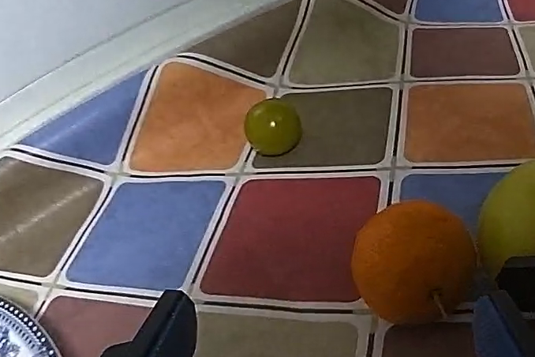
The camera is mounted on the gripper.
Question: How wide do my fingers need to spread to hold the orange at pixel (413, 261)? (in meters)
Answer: Roughly 0.040 m.

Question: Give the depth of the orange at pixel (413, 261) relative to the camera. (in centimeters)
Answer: 14.1 cm.

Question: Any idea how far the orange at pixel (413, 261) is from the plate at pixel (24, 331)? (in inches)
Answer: Estimated: 6.2 in.

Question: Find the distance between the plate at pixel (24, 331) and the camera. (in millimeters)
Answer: It's about 164 mm away.

